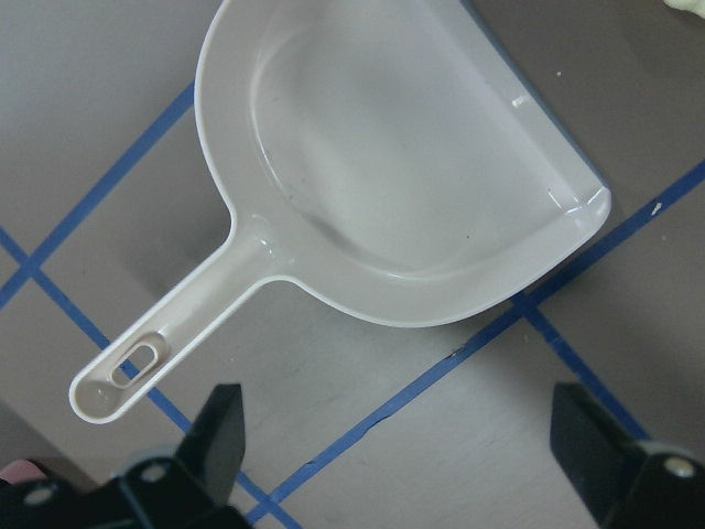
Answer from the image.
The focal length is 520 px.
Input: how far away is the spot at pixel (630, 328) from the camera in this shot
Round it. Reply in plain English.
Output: Approximately 33 cm.
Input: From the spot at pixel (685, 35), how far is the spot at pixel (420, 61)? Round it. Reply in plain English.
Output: Around 15 cm.
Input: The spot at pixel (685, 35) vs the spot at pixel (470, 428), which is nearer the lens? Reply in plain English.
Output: The nearer one is the spot at pixel (685, 35).
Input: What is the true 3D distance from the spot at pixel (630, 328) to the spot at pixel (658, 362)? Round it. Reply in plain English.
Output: About 3 cm apart.
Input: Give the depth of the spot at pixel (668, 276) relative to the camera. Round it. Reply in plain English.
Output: It's 32 cm away.
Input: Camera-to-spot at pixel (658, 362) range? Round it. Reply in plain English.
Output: Roughly 33 cm from the viewpoint.
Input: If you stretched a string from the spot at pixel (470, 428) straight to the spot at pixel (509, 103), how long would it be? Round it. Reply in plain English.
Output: Approximately 21 cm.
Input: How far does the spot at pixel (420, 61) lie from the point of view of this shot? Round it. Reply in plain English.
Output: Depth: 30 cm.
